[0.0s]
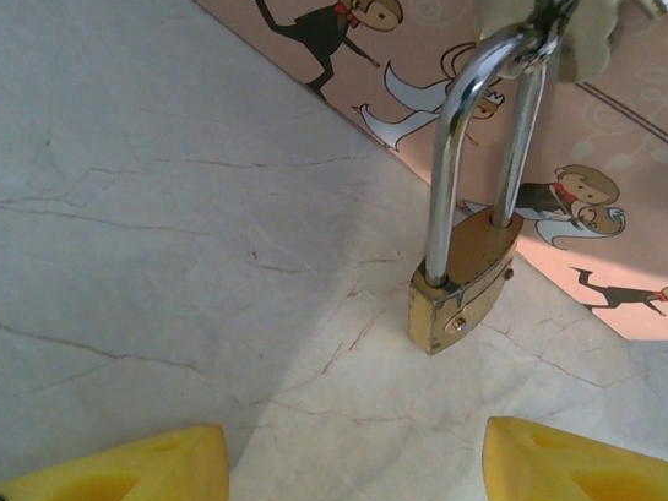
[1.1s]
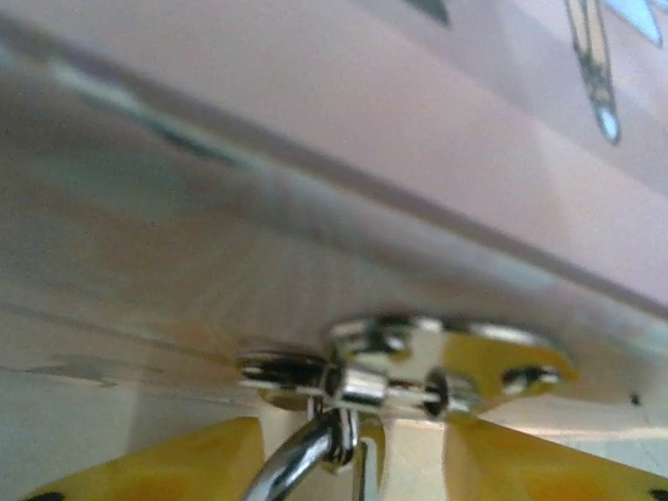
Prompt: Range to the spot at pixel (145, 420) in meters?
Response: 0.092

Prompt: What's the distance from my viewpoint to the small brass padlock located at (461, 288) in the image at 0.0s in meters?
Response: 0.095

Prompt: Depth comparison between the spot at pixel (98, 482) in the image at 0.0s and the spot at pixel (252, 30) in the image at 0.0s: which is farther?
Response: spot at pixel (252, 30) in the image at 0.0s

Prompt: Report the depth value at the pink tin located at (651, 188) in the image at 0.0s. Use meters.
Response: 0.090

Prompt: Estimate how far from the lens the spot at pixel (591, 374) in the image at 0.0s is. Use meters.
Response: 0.145

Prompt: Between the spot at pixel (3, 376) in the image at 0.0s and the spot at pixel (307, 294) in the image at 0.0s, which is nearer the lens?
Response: spot at pixel (3, 376) in the image at 0.0s

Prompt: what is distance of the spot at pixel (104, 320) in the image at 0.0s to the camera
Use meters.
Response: 0.089

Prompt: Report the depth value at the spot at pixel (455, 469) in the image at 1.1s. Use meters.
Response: 0.083

